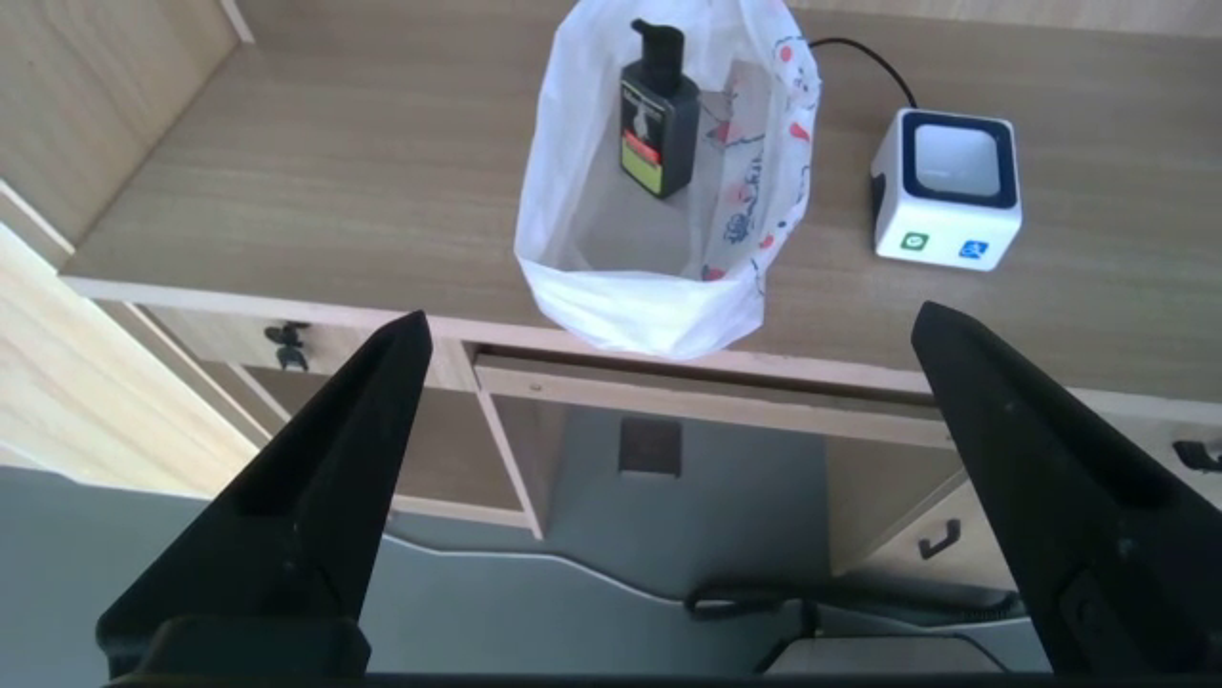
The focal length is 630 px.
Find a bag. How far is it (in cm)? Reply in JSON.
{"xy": [652, 293], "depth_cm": 36.5}
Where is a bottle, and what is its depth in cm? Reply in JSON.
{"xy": [659, 94], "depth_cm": 44.7}
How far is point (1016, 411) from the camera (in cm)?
9.7
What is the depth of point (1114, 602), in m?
0.078
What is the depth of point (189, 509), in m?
1.104
